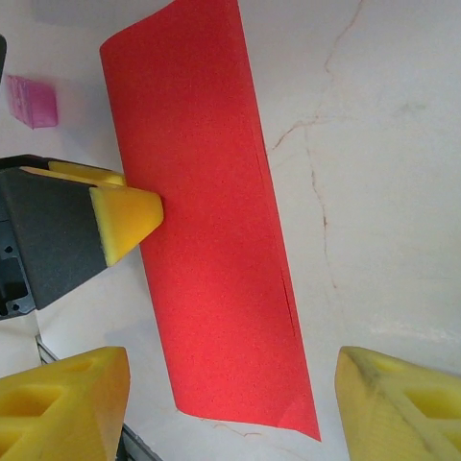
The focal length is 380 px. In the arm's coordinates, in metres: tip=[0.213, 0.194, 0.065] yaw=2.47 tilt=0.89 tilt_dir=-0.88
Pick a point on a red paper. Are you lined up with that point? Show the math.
Red paper: at (177, 69)
Going straight down, the gripper lands at: (359, 299)
Error right in the image ~ -0.105 m
Error up in the image ~ 0.079 m
Image right, in the arm's axes = (cos(yaw), sin(yaw)) = (cos(2.47), sin(2.47)) = (-0.783, 0.622)
Image up, in the arm's axes = (-sin(yaw), cos(yaw)) = (-0.622, -0.783)
Move = error right * image right + error up * image up = -0.105 * (-0.783, 0.622) + 0.079 * (-0.622, -0.783) = (0.033, -0.127) m
Target = tip + move = (0.213, 0.194) + (0.033, -0.127) = (0.246, 0.067) m
Length of the move = sqrt(0.033**2 + (-0.127)**2) = 0.131 m
Lined up (within 0.02 m)? 0.131 >= 0.02, so no
